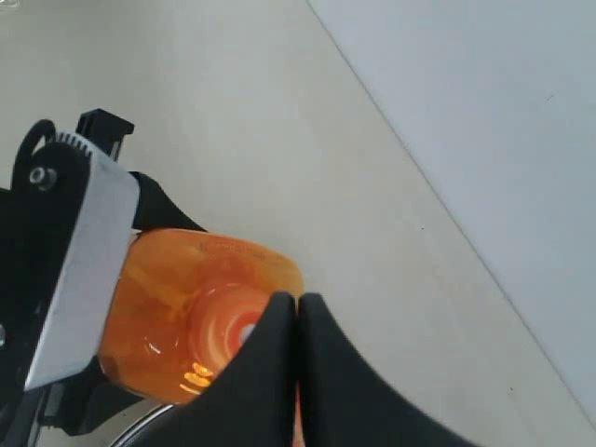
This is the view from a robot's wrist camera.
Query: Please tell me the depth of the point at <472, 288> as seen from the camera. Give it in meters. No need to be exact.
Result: 0.44 m
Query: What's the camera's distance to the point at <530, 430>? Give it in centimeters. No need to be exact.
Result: 37 cm
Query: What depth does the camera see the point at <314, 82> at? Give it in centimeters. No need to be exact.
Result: 58 cm
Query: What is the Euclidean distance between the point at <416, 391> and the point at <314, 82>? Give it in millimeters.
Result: 375 mm
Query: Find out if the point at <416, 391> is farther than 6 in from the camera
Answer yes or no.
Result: Yes
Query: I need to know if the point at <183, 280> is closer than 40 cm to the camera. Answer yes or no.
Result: Yes
